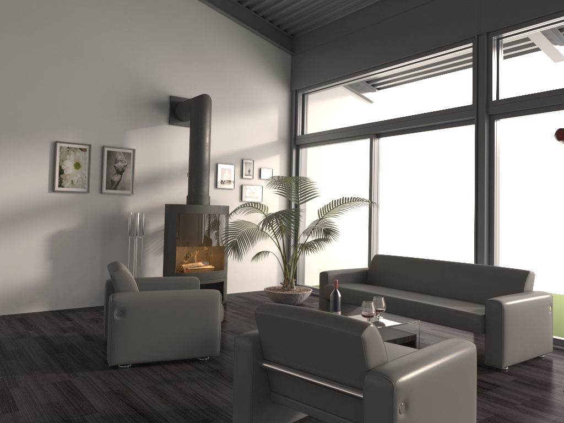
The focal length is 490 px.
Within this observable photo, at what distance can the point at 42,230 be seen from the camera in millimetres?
5487

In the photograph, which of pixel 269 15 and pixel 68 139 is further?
pixel 269 15

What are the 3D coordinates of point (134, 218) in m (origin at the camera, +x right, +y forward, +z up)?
(-1.86, 6.12, -0.32)

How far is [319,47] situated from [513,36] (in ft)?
9.37

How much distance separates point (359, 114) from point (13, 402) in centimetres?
693

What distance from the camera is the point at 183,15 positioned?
21.6 feet

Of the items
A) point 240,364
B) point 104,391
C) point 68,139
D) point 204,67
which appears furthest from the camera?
point 204,67

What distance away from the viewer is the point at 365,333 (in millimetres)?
2011

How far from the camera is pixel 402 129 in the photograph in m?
6.02

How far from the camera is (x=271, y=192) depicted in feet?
24.3

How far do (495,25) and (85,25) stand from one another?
4599 mm

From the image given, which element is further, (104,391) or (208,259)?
(208,259)

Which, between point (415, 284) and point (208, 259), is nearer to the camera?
point (415, 284)

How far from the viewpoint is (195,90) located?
667 centimetres

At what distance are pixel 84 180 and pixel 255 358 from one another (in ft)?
13.4

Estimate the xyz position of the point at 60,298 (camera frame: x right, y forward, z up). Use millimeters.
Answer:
(-2532, 5589, -1210)

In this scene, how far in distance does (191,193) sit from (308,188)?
4.89ft

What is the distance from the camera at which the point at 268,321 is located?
2.37m

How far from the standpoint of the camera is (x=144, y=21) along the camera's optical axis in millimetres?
6249

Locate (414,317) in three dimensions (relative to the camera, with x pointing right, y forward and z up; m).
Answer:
(1.15, 4.23, -1.08)

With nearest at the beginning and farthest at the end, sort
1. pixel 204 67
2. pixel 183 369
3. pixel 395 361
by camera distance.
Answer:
pixel 395 361
pixel 183 369
pixel 204 67

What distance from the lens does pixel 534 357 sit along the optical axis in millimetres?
3949

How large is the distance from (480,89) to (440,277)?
78.7 inches
